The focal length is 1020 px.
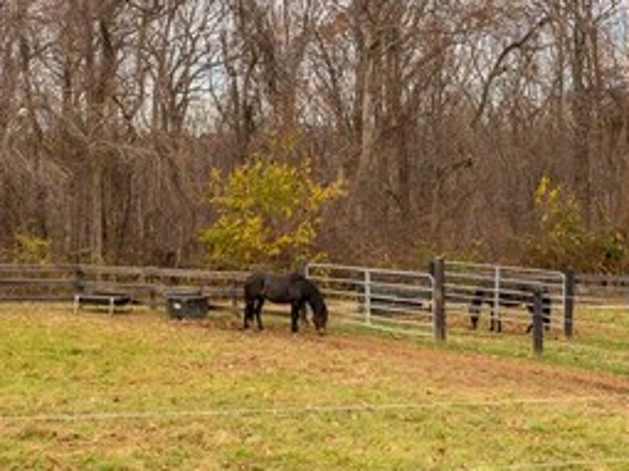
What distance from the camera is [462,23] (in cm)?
3390

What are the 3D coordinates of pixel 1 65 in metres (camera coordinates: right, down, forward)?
(-9.41, -5.12, 30.46)

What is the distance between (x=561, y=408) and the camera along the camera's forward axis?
445 inches

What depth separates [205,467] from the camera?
824 cm

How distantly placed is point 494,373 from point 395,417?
4.39m

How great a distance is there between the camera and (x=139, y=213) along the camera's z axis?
34.8 m

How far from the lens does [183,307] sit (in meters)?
21.4

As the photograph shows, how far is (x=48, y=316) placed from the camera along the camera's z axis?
21.2m

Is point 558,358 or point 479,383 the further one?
point 558,358

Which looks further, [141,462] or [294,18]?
[294,18]

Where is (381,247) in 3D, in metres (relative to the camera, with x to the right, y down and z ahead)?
(2.09, 0.37, 32.22)

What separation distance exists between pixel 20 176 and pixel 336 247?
947 cm

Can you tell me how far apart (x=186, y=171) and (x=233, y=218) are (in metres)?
3.66

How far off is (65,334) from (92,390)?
6.19 metres

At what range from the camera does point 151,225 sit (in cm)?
3542

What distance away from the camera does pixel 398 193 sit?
36363 millimetres

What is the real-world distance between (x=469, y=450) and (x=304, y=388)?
3840mm

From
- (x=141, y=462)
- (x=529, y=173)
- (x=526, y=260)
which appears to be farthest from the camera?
(x=529, y=173)

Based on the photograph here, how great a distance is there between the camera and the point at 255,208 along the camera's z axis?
28422 millimetres

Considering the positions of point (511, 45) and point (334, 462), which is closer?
point (334, 462)

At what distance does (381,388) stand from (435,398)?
0.94 metres

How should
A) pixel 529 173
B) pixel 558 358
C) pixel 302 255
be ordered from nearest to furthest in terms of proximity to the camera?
pixel 558 358
pixel 302 255
pixel 529 173

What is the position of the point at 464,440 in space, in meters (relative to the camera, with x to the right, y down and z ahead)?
(1.38, 1.87, 9.46)
